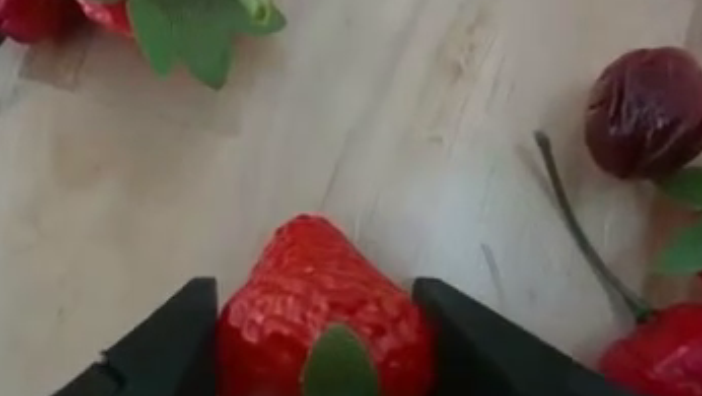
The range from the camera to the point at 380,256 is 116 millimetres.
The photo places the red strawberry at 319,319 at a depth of 88 millimetres.
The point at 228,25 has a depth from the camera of 102 millimetres.
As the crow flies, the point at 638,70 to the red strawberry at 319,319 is 62 millimetres.
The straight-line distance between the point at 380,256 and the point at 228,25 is 47 millimetres.
